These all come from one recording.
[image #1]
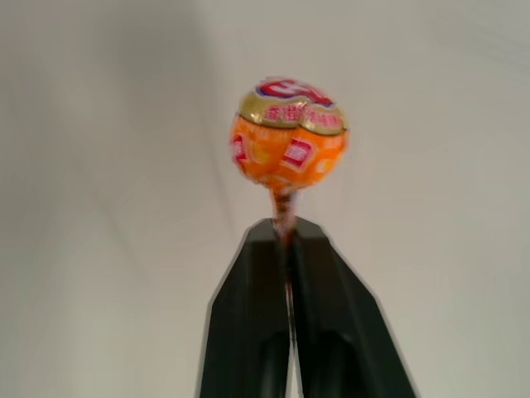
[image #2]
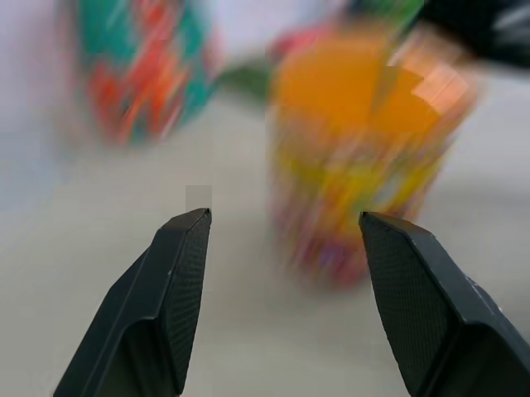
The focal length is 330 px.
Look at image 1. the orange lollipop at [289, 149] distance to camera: 8 centimeters
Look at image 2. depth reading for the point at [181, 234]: 7 centimeters
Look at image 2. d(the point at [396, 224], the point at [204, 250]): 5 centimeters
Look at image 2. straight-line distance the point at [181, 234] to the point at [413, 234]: 5 centimeters
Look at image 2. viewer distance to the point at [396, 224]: 8 centimeters
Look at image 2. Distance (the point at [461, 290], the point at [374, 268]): 3 centimeters
